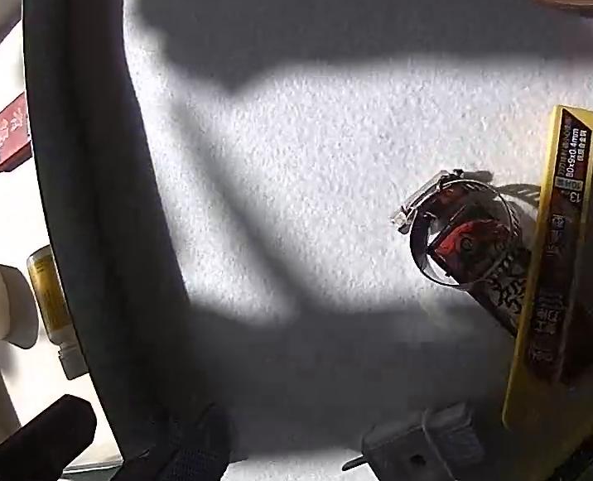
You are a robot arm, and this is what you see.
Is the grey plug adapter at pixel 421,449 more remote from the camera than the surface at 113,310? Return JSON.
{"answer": false}
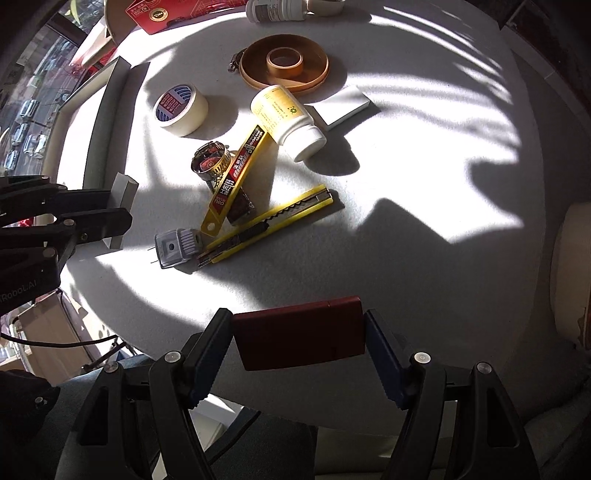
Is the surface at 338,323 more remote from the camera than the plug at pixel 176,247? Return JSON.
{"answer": false}
